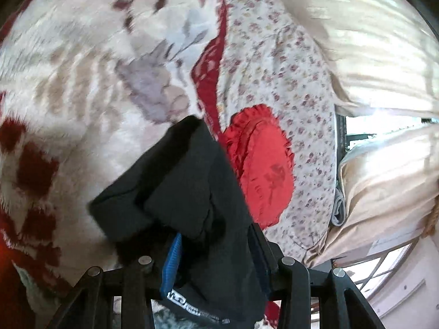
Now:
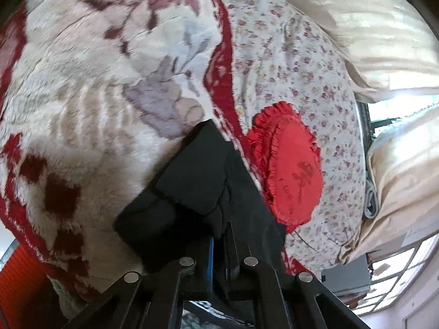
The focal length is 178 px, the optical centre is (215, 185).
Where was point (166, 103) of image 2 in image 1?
[156, 87]
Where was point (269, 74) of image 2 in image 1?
[254, 76]
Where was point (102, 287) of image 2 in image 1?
[74, 279]
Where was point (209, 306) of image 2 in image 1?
[185, 302]
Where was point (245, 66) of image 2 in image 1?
[232, 64]
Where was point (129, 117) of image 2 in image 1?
[119, 94]
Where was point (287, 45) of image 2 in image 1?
[277, 50]
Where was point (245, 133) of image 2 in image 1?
[223, 130]
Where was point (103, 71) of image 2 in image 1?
[103, 40]
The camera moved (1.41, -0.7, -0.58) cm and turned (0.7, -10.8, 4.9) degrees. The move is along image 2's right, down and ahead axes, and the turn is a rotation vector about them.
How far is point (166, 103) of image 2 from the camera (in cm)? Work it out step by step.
Match in image 1: (156, 87)
Lens distortion: too large to triangulate
Depth by eye ≈ 18.0 cm
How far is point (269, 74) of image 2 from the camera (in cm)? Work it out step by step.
Match in image 1: (254, 76)
Lens distortion: too large to triangulate
Depth by eye ≈ 48.1 cm
